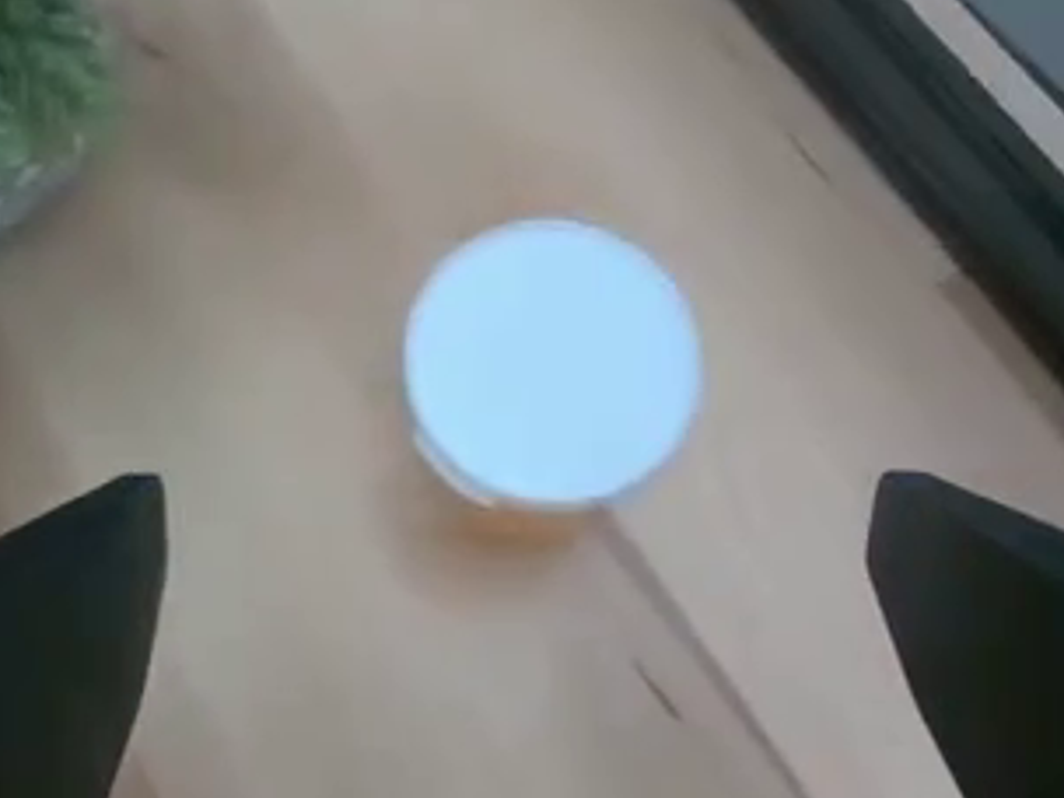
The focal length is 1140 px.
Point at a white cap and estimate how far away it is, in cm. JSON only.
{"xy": [554, 372], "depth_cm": 16.9}
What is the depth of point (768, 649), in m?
0.22
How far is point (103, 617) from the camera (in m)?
0.09
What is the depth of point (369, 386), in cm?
23.7
